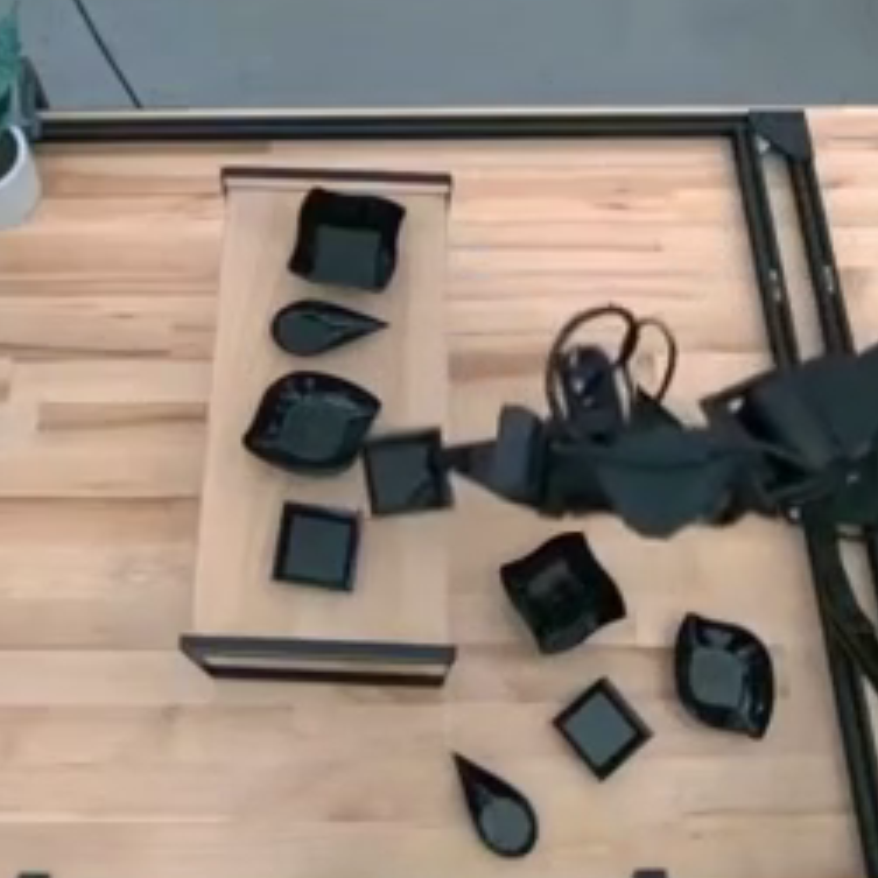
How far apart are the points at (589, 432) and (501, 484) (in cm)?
8.5
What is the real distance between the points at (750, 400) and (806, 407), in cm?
3.2
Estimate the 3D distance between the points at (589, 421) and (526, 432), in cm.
6.9
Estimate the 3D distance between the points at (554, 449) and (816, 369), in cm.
17.2
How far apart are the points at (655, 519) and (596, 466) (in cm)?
9.5
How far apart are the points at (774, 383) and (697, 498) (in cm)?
10.8
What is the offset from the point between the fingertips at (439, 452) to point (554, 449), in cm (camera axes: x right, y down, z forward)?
7.1, -1.2, -6.6
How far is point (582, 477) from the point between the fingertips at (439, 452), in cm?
11.8
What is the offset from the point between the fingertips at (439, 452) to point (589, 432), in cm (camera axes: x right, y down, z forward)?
9.2, -2.5, -7.6
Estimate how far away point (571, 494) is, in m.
0.740
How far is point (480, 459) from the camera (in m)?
0.783
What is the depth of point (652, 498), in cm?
64.0
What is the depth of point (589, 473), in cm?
73.2
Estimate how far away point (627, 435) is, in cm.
73.1
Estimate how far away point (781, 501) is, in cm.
66.3
